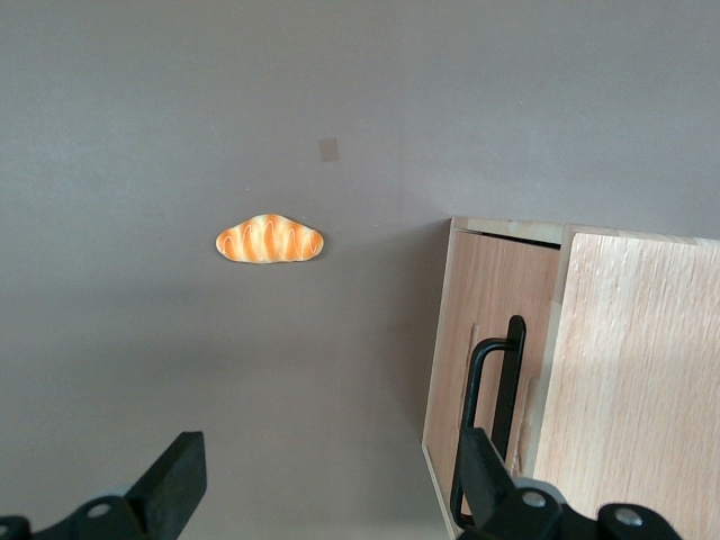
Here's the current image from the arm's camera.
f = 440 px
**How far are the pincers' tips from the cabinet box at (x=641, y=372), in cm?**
Close to 23.1 cm.

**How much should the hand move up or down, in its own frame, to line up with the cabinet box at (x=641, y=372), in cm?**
It's 3.1 cm down.

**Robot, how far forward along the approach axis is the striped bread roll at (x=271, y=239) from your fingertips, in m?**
0.402 m forward.

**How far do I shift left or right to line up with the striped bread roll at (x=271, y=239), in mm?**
It comes to 102 mm to the left.

